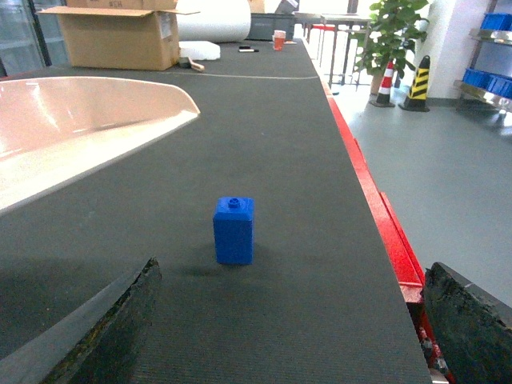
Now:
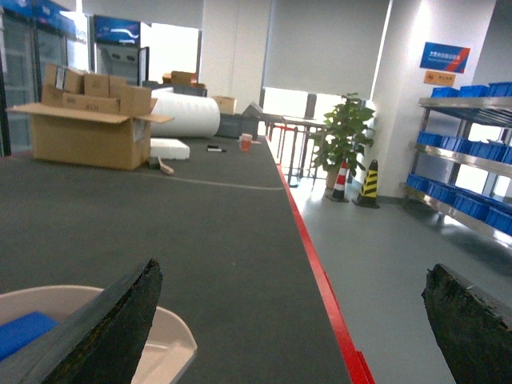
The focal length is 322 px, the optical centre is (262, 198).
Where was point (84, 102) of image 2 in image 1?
[107, 0]
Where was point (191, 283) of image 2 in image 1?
[222, 148]
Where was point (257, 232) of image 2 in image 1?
[287, 111]
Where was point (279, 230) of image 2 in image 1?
[310, 109]
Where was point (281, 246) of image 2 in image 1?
[311, 121]
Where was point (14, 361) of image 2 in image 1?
on the gripper
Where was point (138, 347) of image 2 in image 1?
on the gripper
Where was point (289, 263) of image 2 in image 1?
[318, 133]
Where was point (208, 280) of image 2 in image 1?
[238, 146]
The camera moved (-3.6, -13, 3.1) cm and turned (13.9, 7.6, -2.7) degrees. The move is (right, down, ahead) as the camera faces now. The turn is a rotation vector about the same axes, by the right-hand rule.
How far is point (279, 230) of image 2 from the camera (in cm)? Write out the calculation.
Match in image 1: (310, 109)
Lens distortion: small
With the camera's turn undone = (310, 109) rotated by (-13.9, -7.6, 2.7) degrees = (268, 191)
Parallax in y = 191 - 230 = -39 px
Pixels from centre = 191 - 198 = -7 px
Depth = (focal length * move down - pixels from centre * move ahead) / parallax = (322 * (-13) - (-7) * 3.1) / (-39) = (-4186 - (-21.7)) / (-39) = -4164.3 / (-39) = 106.8 cm
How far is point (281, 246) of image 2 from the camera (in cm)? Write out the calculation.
Match in image 1: (311, 121)
Lens distortion: small
With the camera's turn undone = (311, 121) rotated by (-13.9, -7.6, 2.7) degrees = (269, 202)
Parallax in y = 202 - 246 = -44 px
Pixels from centre = 202 - 198 = 4 px
Depth = (focal length * move down - pixels from centre * move ahead) / parallax = (322 * (-13) - 4 * 3.1) / (-44) = (-4186 - 12.4) / (-44) = -4198.4 / (-44) = 95.4 cm
